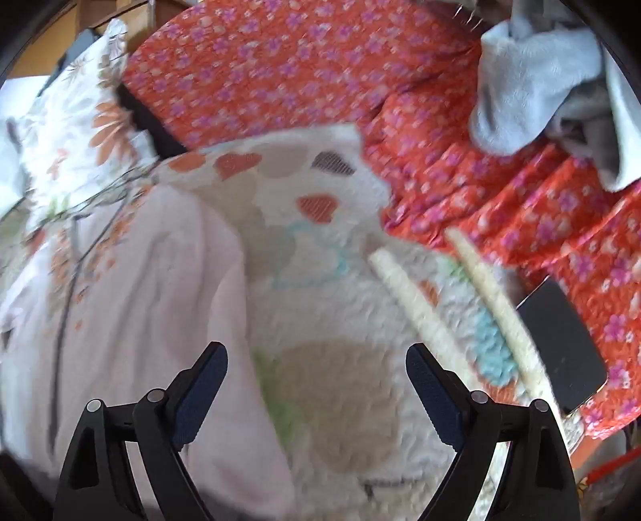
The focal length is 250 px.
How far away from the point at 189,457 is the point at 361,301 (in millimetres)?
197

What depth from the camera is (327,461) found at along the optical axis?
0.450ft

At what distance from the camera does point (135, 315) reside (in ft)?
0.60

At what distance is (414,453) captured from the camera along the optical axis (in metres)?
0.13

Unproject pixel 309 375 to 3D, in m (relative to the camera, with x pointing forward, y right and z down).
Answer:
(0.188, -0.006, 0.081)

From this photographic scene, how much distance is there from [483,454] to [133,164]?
58.6cm

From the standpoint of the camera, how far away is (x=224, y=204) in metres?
0.30

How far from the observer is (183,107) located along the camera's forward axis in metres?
0.38

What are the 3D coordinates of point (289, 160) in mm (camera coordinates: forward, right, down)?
(360, -44, -184)

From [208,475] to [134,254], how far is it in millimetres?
221

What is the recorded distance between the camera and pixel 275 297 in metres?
0.23

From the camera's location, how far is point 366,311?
220 millimetres

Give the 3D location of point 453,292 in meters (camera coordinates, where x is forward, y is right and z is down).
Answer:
(0.214, 0.134, 0.016)

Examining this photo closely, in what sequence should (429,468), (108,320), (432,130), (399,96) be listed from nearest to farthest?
(429,468) < (108,320) < (432,130) < (399,96)

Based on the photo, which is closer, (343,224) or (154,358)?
(154,358)

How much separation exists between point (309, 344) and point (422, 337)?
9.4 centimetres

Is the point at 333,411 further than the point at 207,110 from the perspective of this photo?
No

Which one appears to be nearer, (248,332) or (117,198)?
(248,332)

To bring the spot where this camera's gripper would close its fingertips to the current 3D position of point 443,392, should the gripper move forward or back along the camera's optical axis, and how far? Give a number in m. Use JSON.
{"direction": "back", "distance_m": 0.059}

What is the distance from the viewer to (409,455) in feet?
0.43

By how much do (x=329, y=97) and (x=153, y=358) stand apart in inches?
21.75

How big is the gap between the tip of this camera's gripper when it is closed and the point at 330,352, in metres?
0.08

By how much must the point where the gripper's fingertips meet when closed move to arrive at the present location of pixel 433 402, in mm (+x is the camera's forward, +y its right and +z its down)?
(-53, 43, 11)

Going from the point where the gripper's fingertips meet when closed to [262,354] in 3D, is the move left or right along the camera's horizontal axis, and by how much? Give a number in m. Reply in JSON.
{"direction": "left", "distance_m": 0.047}

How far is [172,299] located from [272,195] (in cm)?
18.9

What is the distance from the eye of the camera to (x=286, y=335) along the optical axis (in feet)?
0.69

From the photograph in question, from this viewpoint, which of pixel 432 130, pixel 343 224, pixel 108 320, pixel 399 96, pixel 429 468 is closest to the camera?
pixel 429 468
